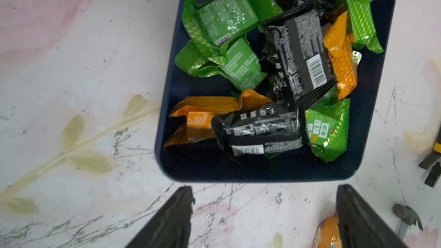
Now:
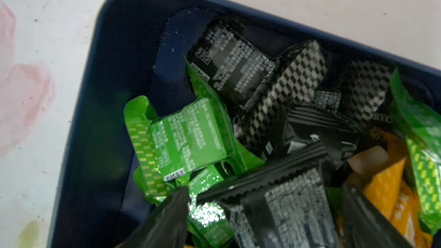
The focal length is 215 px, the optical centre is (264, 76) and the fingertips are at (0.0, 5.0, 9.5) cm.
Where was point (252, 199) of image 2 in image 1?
[289, 21]
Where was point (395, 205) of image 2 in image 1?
[343, 42]
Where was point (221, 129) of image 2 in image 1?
[252, 5]
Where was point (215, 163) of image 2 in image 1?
[247, 31]
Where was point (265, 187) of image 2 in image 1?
[295, 14]
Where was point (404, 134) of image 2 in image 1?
out of view
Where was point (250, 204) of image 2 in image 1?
[288, 24]
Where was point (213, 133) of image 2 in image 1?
[247, 8]
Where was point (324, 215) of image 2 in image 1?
[319, 34]
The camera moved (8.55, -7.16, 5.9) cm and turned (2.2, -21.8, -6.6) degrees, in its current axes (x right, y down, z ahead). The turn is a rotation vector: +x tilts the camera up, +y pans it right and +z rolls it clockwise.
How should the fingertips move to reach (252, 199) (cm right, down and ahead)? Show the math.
Match in image 1: (289, 21)
Lens distortion: small, but non-square pixels can throw off triangulation
Depth by eye ≈ 8.5 cm
Right of the camera ≈ -0.5 cm
Down from the camera ≈ 4.5 cm
Offset = (right, down, depth) - fingertips = (-0.5, 4.5, 8.5) - (0.0, 5.0, 9.5) = (-0.5, -0.5, -1.0) cm
Between the fingers? yes
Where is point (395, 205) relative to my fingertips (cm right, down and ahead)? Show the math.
Match in image 1: (343, 42)
Lens distortion: small
Corrected for the turn = (343, 42) rotated by (-2.2, 21.8, 6.6) degrees = (461, 60)
Disparity in y = 60 - 205 = -145 px
Pixels from centre = 60 - 76 = -16 px
Depth = (focal length · move down - pixels from centre · move ahead) / disparity = (215 · (-7.16) - (-16) · 5.9) / (-145) = (-1539.4 - (-94.4)) / (-145) = -1445 / (-145) = 10.0 cm
Right of the camera ≈ 6.1 cm
Down from the camera ≈ 5.6 cm
Offset = (right, down, depth) - fingertips = (6.1, 5.6, 10.0) - (0.0, 5.0, 9.5) = (6.1, 0.6, 0.5) cm
Between the fingers? no
